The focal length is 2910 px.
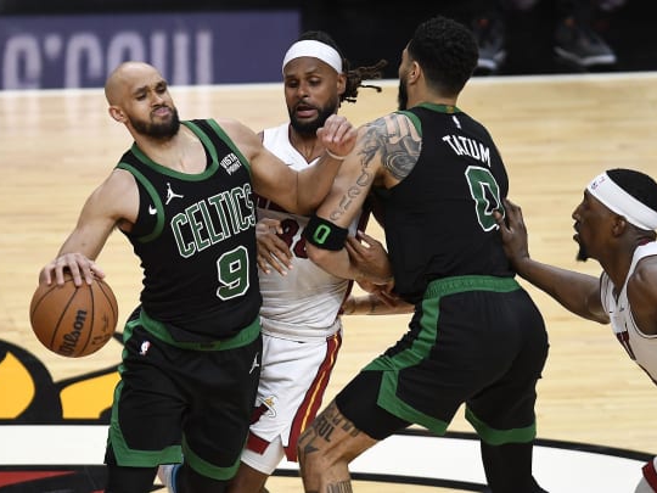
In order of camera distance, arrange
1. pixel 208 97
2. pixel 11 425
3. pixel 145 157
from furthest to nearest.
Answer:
pixel 208 97, pixel 11 425, pixel 145 157

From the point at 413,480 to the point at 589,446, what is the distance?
3.60 ft

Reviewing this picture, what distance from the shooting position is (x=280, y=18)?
29040mm

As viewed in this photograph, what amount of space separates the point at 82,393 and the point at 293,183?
434 cm

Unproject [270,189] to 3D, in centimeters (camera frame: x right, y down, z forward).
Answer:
(-21, -21, 1081)

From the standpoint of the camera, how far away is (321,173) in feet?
34.3

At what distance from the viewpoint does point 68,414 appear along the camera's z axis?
14393mm

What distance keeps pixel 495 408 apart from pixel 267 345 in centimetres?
99

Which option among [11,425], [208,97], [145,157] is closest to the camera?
[145,157]

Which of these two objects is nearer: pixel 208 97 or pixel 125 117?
pixel 125 117

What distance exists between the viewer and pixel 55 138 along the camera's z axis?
78.3 feet

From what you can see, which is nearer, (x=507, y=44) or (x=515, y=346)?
(x=515, y=346)

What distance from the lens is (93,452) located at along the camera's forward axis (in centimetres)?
1358

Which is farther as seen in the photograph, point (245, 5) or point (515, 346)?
point (245, 5)

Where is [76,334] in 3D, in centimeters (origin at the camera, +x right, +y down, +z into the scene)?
(-86, 30, 990)

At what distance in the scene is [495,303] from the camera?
10.4 m

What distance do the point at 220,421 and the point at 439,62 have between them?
5.06 feet

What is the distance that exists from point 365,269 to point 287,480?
2463 millimetres

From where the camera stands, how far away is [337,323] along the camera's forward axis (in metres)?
11.6

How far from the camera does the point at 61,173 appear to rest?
72.3ft

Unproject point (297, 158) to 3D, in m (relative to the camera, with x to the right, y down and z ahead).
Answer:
(-0.12, -0.34, 11.23)

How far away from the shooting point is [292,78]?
37.0 feet

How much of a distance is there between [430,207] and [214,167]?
0.79m
